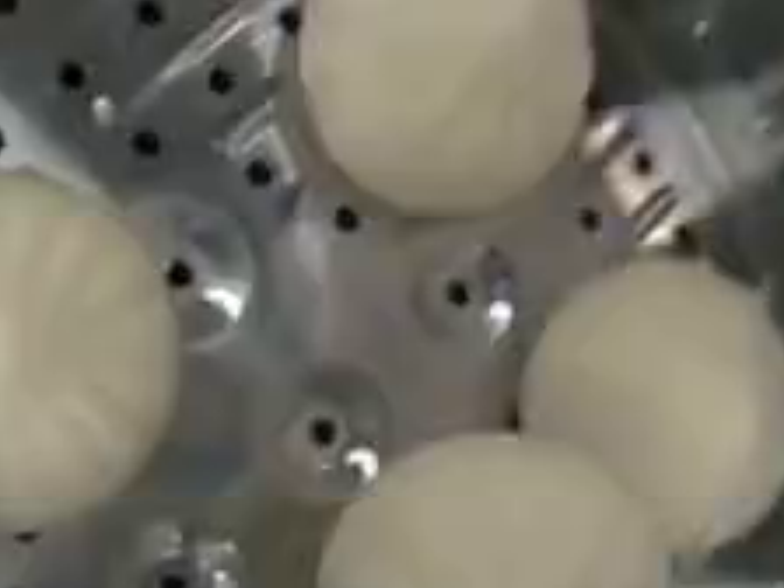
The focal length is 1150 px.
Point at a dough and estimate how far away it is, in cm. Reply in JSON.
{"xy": [446, 22], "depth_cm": 25.3}
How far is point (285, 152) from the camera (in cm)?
28.4
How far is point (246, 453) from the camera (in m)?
0.271
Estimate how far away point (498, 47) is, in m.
0.255
